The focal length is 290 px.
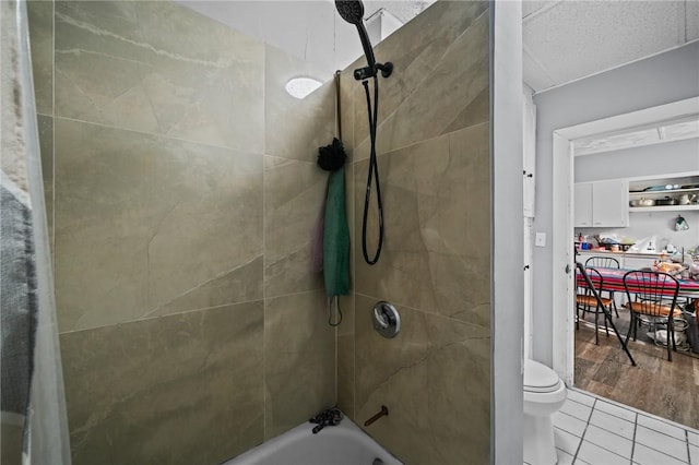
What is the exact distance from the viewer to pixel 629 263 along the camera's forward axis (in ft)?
14.8

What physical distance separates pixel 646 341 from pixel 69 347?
504 centimetres

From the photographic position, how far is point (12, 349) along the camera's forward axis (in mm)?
344

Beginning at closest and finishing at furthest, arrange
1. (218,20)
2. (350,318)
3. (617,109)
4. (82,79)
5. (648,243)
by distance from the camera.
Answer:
(82,79)
(218,20)
(350,318)
(617,109)
(648,243)

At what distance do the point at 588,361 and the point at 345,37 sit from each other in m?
3.52

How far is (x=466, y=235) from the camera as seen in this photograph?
2.90 ft

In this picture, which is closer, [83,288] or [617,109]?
[83,288]

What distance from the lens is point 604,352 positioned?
304cm

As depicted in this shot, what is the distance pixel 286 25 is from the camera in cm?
121

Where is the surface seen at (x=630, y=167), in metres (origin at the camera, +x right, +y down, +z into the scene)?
(4.51, -1.04, 4.61)

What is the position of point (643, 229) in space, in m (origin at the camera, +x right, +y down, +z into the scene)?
(4.79, -0.04, 4.68)

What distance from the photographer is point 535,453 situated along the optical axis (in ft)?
5.30

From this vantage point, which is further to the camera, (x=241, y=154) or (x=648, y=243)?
(x=648, y=243)

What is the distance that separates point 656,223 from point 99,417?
6782 mm

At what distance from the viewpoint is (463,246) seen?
0.89 meters

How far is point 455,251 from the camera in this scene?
91 centimetres

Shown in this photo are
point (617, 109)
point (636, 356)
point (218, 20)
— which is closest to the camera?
point (218, 20)

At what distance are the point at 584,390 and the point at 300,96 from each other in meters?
3.03

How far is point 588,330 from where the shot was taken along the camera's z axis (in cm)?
372

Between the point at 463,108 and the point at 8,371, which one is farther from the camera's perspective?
the point at 463,108

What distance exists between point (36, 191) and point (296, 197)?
0.83 m

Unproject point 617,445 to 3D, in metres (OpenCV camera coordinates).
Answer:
(1.62, 1.29, 1.74)

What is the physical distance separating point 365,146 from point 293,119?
1.05ft
